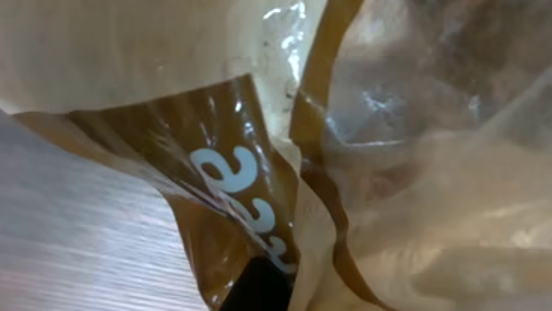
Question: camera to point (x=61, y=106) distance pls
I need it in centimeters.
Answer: 18 centimetres

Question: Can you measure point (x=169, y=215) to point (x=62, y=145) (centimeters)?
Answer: 5 centimetres

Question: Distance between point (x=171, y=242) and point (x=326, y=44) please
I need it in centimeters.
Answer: 10 centimetres

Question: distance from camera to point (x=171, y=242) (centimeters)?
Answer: 21 centimetres

